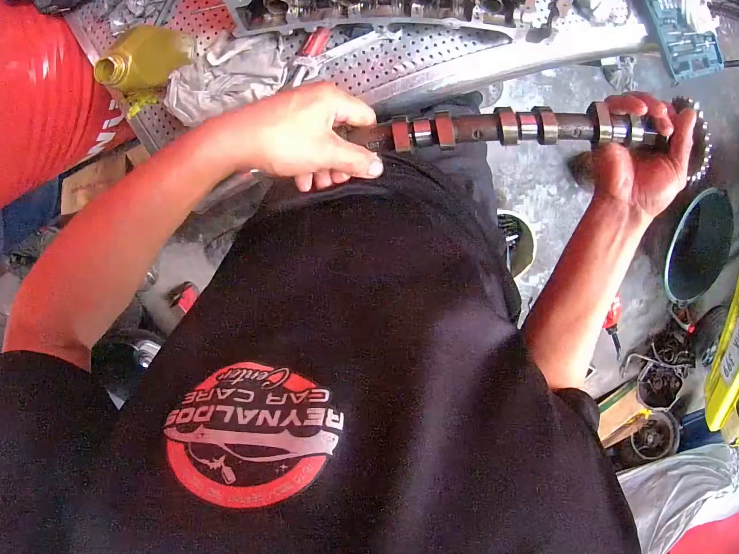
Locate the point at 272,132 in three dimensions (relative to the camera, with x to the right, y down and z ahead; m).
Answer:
(-0.061, -0.099, 0.219)

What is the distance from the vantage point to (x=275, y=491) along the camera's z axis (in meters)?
0.12

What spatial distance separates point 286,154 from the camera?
0.750ft

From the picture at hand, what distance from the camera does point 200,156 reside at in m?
0.20

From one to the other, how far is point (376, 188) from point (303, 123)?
0.10 m

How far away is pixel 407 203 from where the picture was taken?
0.972 ft

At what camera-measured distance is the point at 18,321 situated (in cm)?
16.2

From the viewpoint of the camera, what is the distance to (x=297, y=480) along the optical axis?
0.394 feet

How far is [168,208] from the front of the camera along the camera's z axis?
0.21 m

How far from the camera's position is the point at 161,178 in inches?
7.79

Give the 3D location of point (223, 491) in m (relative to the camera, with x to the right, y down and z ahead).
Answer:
(-0.053, 0.084, 0.111)

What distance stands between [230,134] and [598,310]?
0.34 m

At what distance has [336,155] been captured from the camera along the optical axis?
24.0 centimetres

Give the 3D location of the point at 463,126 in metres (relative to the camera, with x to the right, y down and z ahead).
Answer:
(0.077, -0.116, 0.253)
